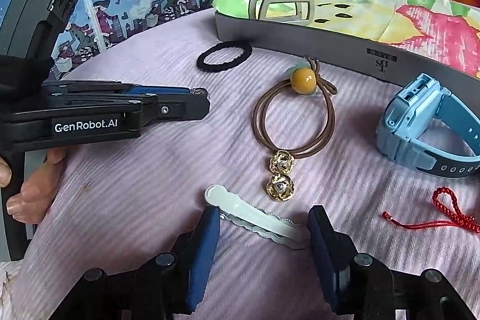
If the image is cropped to the columns between its left edge and the blue watch's center, is the yellow bead near column 302, row 80's center inside the crop? Answer: yes
If this shot were printed on clear film and looked at from the back, would the blue watch appear on the right or left of the yellow bead near column 302, row 80? Answer: left
